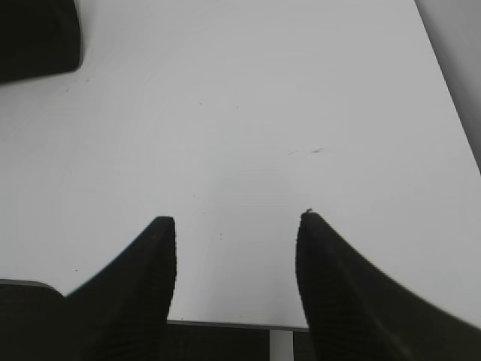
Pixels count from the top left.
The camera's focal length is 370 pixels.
Question: How far should you strafe to line up with the black bag at x=40, y=41 in inches? Digits only. Positive means right.
Answer: -7.0

Question: Along the direction of approach, how far does the black bag at x=40, y=41 lie ahead of the tips in inches? Digits only.
Answer: 10.5

Question: Camera frame question: should the TCP go up or down to point at the black bag at x=40, y=41?
Answer: up

